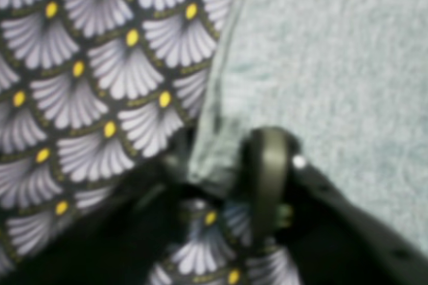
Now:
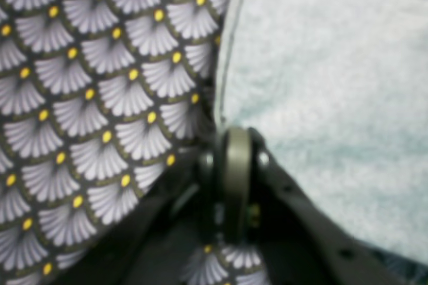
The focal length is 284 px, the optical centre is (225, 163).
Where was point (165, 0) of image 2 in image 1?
out of view
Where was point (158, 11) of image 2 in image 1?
out of view
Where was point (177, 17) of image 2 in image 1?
out of view
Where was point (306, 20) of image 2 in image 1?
out of view
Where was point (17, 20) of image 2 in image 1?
out of view
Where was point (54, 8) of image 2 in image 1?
out of view
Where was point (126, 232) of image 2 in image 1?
on the gripper
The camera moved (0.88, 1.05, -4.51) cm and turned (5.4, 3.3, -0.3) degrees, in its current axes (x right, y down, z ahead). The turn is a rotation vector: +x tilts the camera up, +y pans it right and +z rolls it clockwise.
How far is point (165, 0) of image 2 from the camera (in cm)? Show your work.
Match in image 1: out of view, so can't triangulate
Estimated depth ≈ 17.5 cm
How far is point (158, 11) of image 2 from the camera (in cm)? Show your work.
Match in image 1: out of view, so can't triangulate
Estimated depth ≈ 17.4 cm
